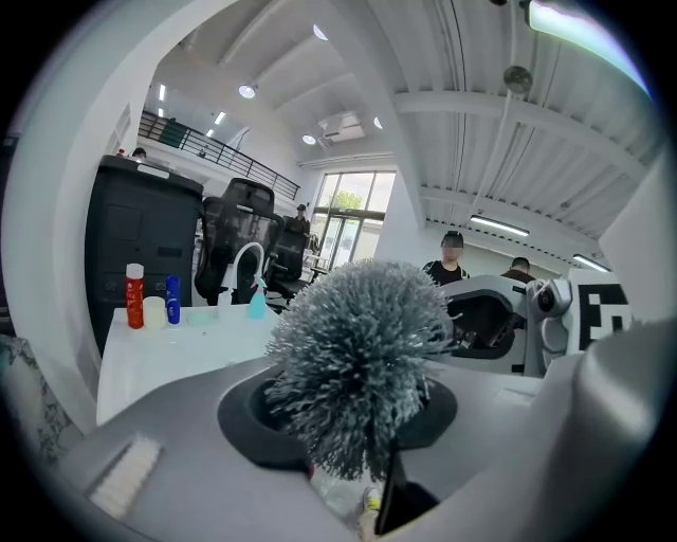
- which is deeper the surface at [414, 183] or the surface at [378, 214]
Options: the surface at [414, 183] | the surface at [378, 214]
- the surface at [378, 214]
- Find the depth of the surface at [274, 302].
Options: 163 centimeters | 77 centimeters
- 163 centimeters
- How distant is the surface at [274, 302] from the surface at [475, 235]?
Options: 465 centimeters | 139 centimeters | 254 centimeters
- 465 centimeters
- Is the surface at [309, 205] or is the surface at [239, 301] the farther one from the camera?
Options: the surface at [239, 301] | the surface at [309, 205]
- the surface at [309, 205]
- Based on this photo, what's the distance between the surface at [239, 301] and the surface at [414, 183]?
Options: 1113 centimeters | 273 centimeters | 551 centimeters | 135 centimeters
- 273 centimeters
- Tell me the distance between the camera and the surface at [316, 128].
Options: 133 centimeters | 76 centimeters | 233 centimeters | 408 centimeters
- 408 centimeters
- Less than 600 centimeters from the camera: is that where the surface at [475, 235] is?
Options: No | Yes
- Yes
